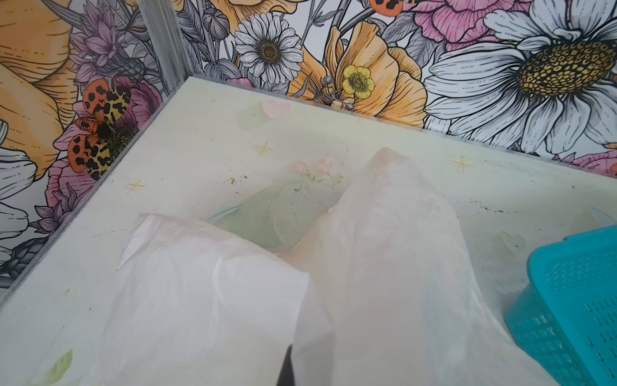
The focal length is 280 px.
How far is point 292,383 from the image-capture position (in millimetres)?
68

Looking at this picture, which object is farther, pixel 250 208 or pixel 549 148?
pixel 549 148

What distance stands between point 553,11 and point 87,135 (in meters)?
0.661

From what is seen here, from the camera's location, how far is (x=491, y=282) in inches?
14.03

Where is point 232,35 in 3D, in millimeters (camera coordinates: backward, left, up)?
(-505, 136, 262)

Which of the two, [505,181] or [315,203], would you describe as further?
[505,181]

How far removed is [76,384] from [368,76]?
1.797 feet

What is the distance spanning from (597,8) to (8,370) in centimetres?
76.1

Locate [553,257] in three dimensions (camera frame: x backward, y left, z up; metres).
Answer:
(-0.264, -0.231, -0.057)

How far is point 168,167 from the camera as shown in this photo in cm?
42.7

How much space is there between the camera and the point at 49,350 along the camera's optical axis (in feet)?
0.935

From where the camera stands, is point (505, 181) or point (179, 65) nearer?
point (505, 181)

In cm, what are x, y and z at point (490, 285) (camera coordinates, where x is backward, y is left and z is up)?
(-35.4, -23.3, -11.1)

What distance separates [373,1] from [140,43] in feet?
1.275

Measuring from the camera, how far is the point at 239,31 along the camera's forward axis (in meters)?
0.495

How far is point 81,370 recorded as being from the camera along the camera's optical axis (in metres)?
0.278

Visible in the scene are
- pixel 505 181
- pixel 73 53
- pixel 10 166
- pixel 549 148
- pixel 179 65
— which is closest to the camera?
pixel 10 166

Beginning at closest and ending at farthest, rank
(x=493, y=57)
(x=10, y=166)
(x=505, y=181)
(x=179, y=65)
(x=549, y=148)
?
(x=10, y=166), (x=493, y=57), (x=505, y=181), (x=549, y=148), (x=179, y=65)

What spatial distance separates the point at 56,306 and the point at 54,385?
0.080 meters

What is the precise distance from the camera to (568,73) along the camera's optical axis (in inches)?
15.99

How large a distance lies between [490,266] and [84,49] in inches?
24.41

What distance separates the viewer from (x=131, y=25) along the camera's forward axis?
45.4cm

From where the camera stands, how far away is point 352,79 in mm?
504
